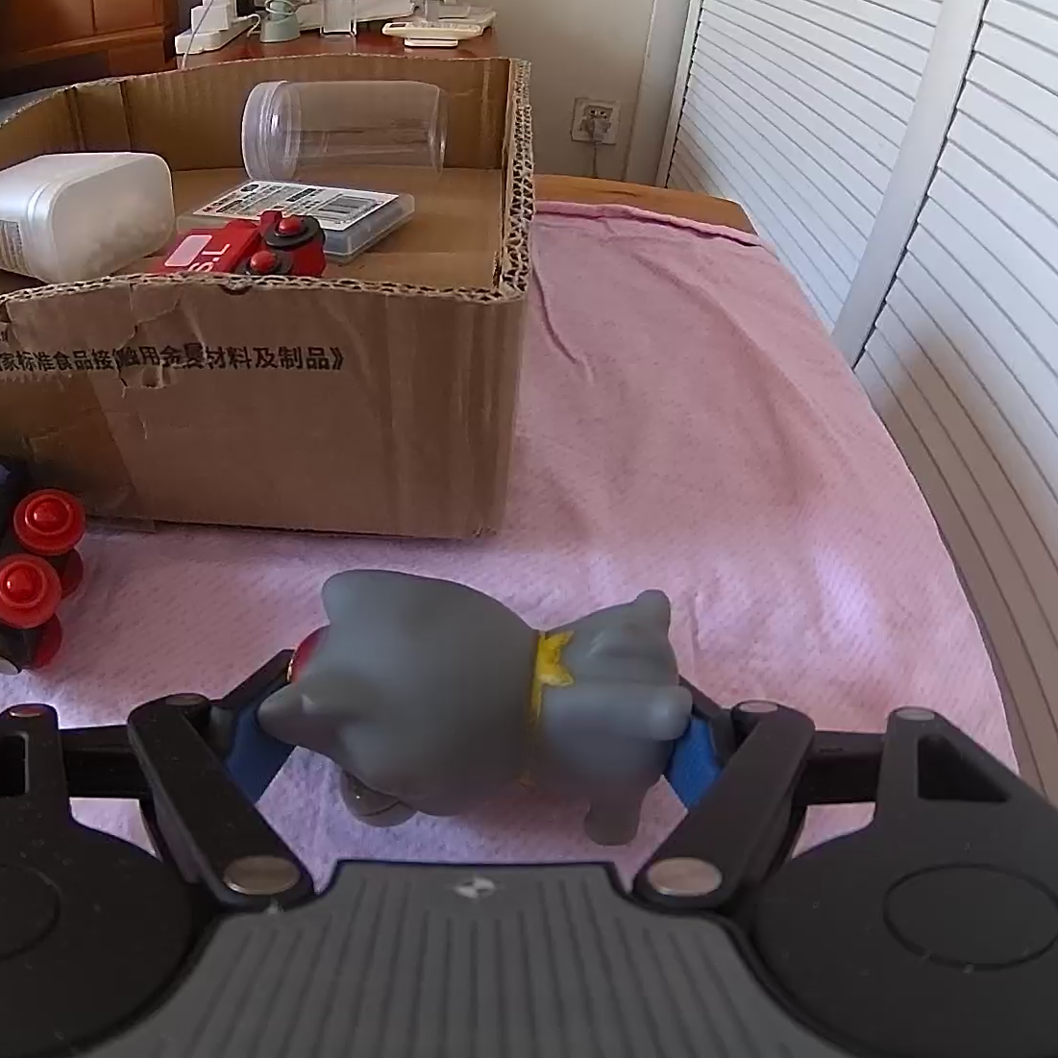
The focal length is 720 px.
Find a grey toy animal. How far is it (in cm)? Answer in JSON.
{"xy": [437, 700], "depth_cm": 10.7}
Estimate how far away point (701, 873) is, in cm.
5.6
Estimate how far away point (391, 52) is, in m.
0.823
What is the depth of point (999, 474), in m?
0.367
